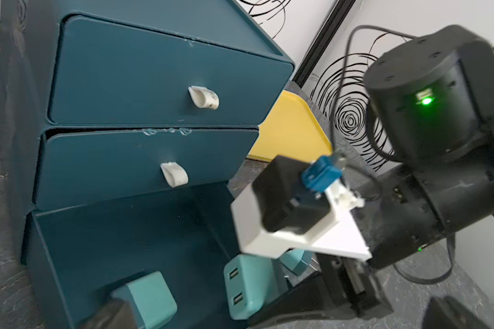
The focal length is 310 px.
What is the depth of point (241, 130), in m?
0.310
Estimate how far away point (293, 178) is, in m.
0.162
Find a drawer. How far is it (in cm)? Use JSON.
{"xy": [127, 71], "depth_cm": 20.0}
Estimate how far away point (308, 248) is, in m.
0.173
